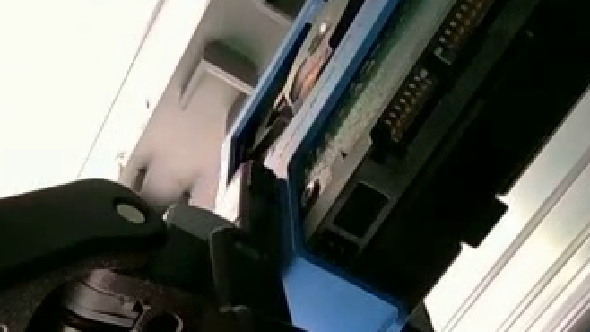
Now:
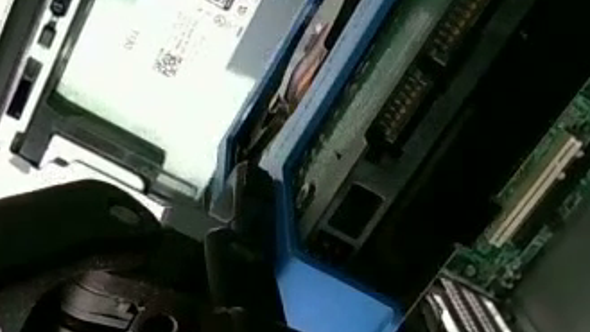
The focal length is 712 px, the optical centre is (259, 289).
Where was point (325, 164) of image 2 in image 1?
moved
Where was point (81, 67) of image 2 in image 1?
out of view
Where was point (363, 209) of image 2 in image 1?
moved
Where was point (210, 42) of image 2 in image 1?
out of view
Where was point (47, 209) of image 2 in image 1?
on the gripper
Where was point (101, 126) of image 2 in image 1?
out of view
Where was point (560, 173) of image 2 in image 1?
out of view
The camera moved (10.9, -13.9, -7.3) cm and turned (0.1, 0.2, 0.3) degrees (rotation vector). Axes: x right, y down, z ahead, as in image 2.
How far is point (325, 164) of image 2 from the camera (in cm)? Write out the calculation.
Same point in image 1: it moved, so can't triangulate
Estimated depth ≈ 14.1 cm
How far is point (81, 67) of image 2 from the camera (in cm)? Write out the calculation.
Same point in image 1: out of view, so can't triangulate
Estimated depth ≈ 29.0 cm
